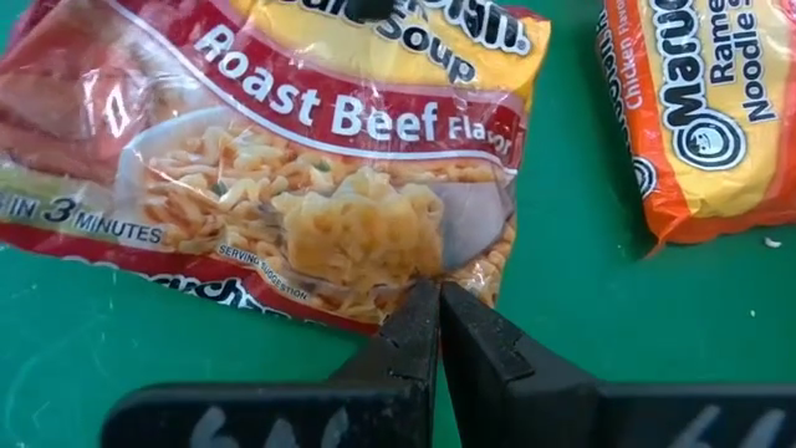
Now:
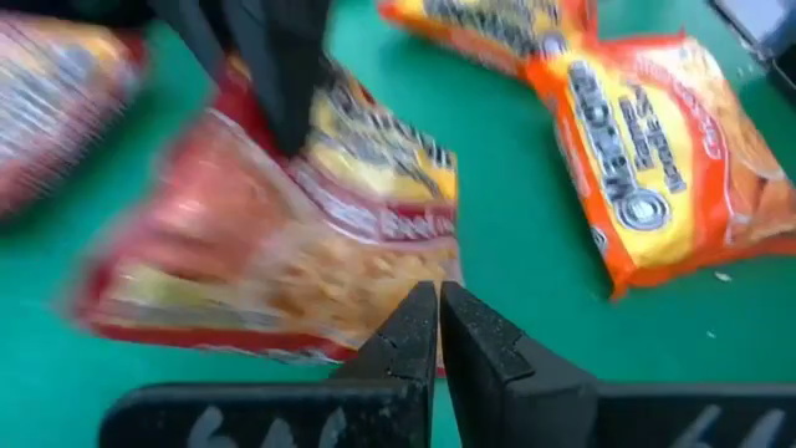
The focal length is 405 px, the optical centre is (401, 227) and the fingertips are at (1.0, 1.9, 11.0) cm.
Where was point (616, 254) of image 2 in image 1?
[665, 196]
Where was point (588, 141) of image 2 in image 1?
[652, 29]
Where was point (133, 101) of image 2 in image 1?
out of view
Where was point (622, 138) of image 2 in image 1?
[700, 34]
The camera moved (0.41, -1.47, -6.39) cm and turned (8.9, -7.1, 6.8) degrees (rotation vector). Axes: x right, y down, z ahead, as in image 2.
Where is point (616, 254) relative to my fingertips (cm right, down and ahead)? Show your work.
Same point in image 1: (665, 196)
Lens distortion: small
Corrected for the turn = (665, 196) rotated by (-8.9, 7.1, -6.8) degrees = (739, 222)
Parallax in x = 739 - 616 = 123 px
Pixels from centre = 739 - 401 = 338 px
Depth = (focal length × move right - pixels from centre × move ahead) / parallax = (405 × 0.41 - 338 × (-6.39)) / 123 = (166.05 - (-2159.82)) / 123 = 2325.87 / 123 = 18.9 cm
Right of the camera = (x - centre x) × depth / focal length = (616 - 401) × 18.9 / 405 = 10.0 cm
Down from the camera = (y - centre y) × depth / focal length = (254 - 227) × 18.9 / 405 = 1.3 cm
From the fingertips = (right, down, depth) - fingertips = (10.0, 1.3, 18.9) - (1.0, 1.9, 11.0) = (9.0, -0.6, 7.9) cm
Between the fingers? no
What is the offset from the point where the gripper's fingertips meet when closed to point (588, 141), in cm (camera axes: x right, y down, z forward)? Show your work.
Same point in image 1: (652, 29)
Lens distortion: small
Corrected for the turn = (652, 29) rotated by (-8.9, 7.1, -6.8) degrees = (684, 58)
Parallax in x = 684 - 588 = 96 px
Pixels from centre = 684 - 401 = 283 px
Depth = (focal length × move right - pixels from centre × move ahead) / parallax = (405 × 0.41 - 283 × (-6.39)) / 96 = (166.05 - (-1808.37)) / 96 = 1974.42 / 96 = 20.6 cm
Right of the camera ≈ 9.6 cm
Down from the camera ≈ -4.5 cm
From the fingertips = (right, down, depth) - fingertips = (9.6, -4.5, 20.6) - (1.0, 1.9, 11.0) = (8.6, -6.4, 9.6) cm
Between the fingers? no
